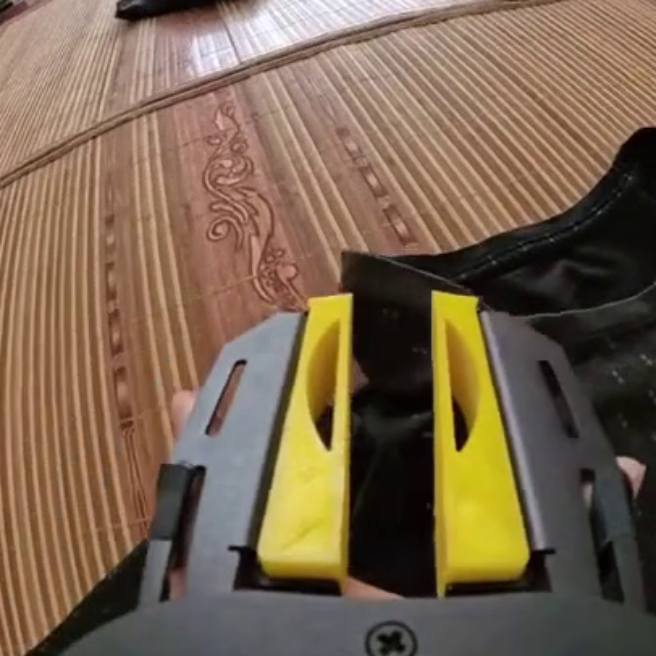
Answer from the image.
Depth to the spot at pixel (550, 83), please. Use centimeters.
39.2
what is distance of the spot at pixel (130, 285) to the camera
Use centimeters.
37.1
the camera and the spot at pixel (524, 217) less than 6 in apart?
No
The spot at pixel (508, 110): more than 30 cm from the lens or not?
Yes
